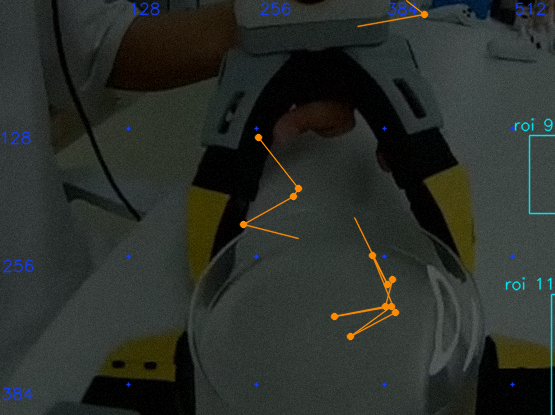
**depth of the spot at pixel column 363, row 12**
0.143 meters

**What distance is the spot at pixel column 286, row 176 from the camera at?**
0.220 meters

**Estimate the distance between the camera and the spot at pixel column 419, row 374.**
0.110 meters

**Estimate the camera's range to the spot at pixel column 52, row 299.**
0.238 meters

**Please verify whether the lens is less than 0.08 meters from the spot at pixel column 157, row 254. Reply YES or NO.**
NO

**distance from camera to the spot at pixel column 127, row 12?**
0.294 meters

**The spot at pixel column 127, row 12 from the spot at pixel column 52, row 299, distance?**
0.275 meters

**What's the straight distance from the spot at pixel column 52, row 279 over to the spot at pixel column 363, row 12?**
0.295 meters

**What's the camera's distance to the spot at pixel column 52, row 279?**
0.245 meters

